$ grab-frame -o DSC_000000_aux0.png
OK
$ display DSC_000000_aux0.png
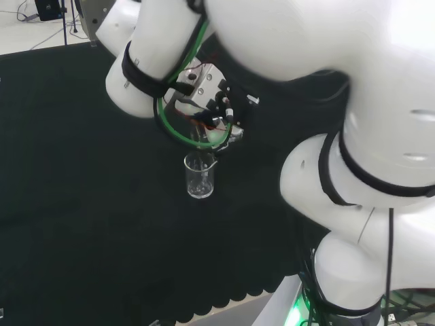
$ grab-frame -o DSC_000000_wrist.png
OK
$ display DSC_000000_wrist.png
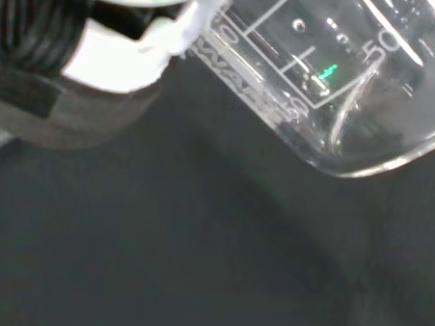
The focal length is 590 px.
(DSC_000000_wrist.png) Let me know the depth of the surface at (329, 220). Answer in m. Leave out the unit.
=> 0.323
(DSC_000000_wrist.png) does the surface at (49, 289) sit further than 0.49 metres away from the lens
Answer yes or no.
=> No.
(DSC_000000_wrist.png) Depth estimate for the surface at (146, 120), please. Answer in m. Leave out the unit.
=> 0.279
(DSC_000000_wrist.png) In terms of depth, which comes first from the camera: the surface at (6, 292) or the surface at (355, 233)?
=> surface at (6, 292)
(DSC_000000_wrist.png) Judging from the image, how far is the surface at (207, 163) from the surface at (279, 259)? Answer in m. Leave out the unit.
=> 0.062
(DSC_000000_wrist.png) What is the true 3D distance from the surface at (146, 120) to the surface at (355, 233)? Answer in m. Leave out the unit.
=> 0.136
